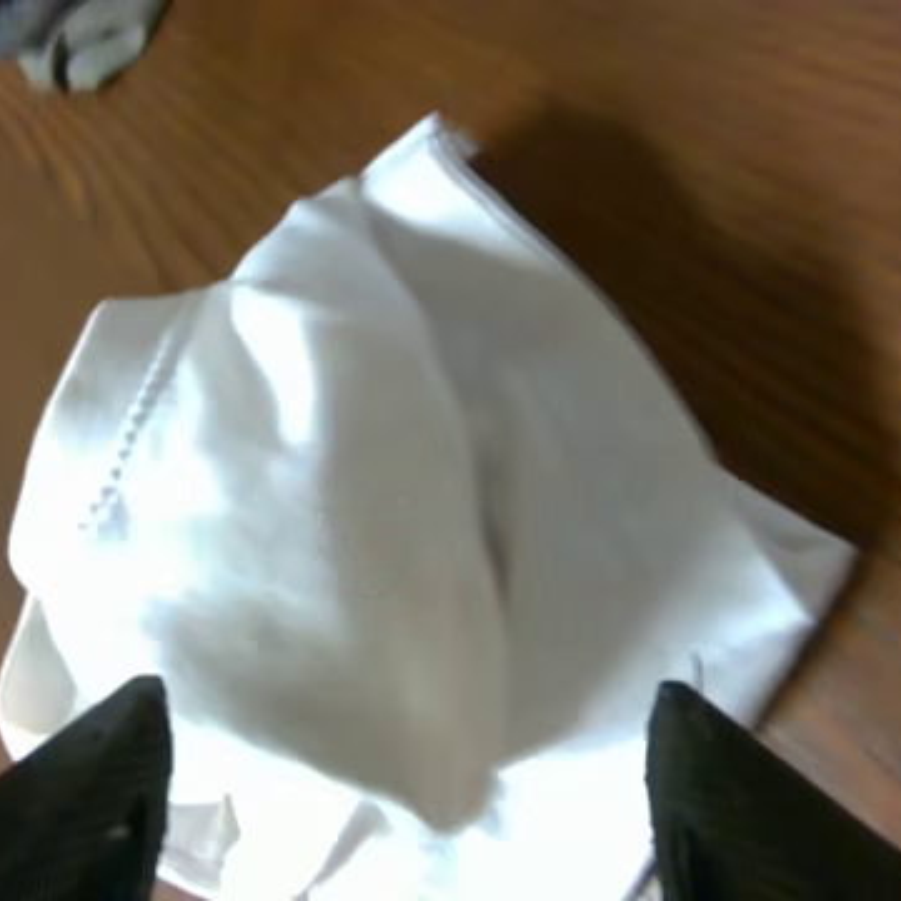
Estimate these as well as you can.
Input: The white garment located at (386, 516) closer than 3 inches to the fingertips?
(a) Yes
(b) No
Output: a
